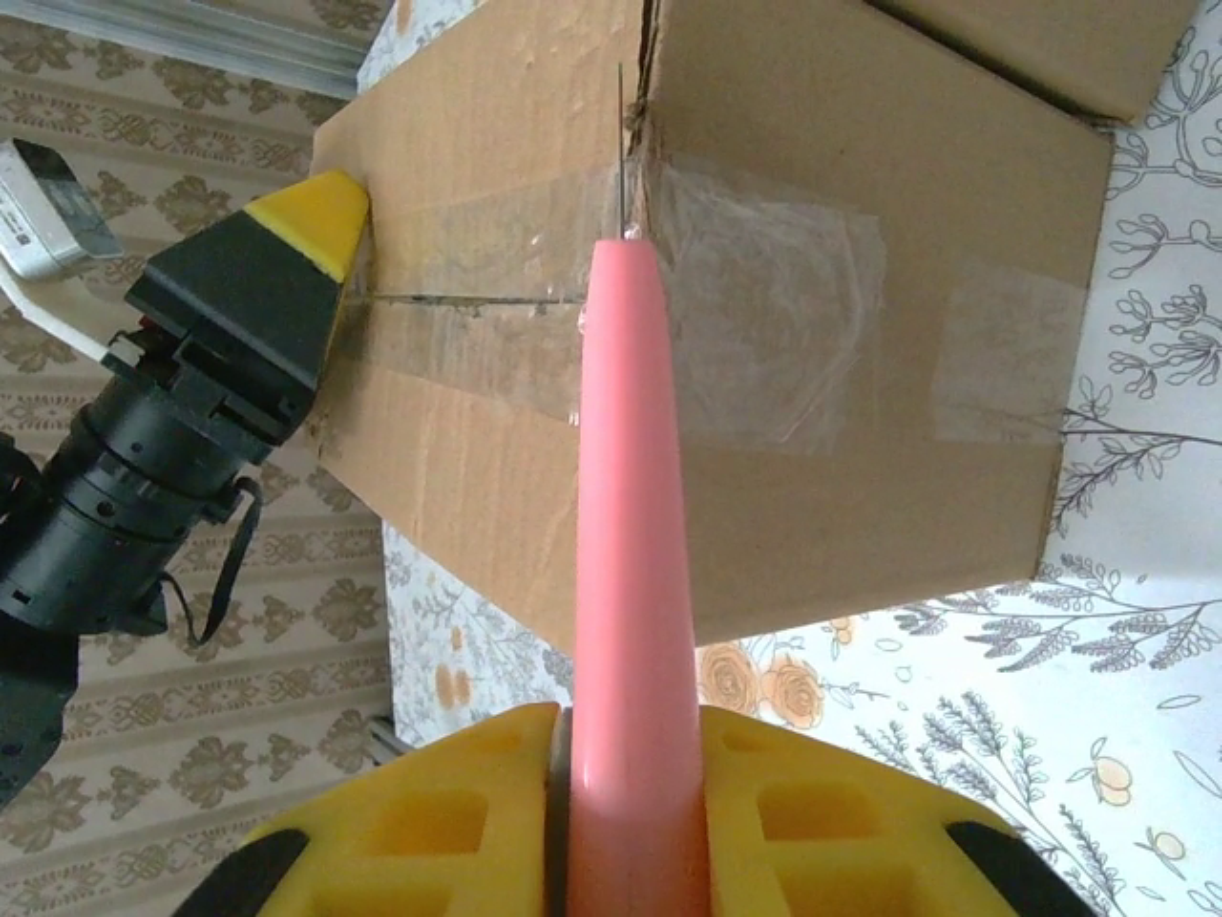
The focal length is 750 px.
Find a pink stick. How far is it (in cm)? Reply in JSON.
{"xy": [638, 839], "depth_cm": 6.0}
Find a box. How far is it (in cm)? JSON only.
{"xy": [871, 214], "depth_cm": 15.9}
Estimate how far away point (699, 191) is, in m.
0.134
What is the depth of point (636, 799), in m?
0.061
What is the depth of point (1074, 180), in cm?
19.9
